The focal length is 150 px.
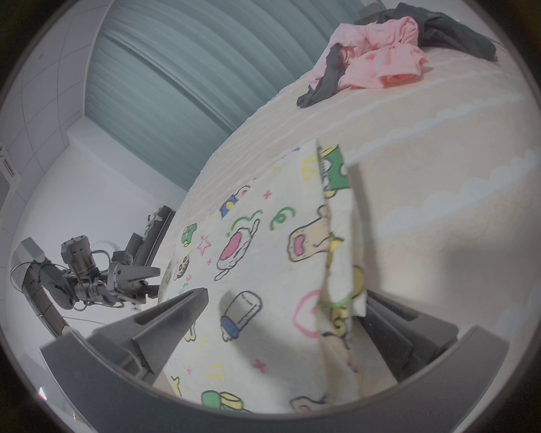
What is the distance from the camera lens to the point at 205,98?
1.158 metres

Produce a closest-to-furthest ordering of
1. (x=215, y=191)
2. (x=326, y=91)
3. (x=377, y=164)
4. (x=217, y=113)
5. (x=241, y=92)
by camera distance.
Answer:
(x=377, y=164) → (x=326, y=91) → (x=215, y=191) → (x=241, y=92) → (x=217, y=113)

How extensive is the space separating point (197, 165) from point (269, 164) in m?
2.074

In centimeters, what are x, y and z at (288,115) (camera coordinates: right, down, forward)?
(4.7, -26.6, 33.5)

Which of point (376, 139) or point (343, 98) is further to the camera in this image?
point (343, 98)

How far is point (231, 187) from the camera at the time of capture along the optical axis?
12.18 inches

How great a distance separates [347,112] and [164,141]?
2.284 meters

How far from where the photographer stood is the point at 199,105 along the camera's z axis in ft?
3.969

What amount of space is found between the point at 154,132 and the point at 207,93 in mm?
999

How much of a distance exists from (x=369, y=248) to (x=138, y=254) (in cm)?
259.3

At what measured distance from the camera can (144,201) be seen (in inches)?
79.92

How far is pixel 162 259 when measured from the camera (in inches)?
21.09

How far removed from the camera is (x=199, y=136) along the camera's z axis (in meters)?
1.528

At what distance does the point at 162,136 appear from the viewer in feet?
5.007

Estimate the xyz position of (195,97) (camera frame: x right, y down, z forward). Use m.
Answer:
(-0.764, -1.225, 1.145)

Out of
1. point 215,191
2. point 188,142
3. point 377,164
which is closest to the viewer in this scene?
point 377,164

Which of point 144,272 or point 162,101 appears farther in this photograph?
point 162,101

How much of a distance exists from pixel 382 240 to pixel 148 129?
2.490 m

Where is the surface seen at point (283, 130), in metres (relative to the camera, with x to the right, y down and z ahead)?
(0.029, -0.185, 0.286)

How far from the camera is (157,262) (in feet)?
1.932

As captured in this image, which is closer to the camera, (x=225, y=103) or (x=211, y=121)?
(x=225, y=103)

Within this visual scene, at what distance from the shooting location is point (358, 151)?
11.8cm

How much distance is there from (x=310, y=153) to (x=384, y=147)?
69 millimetres
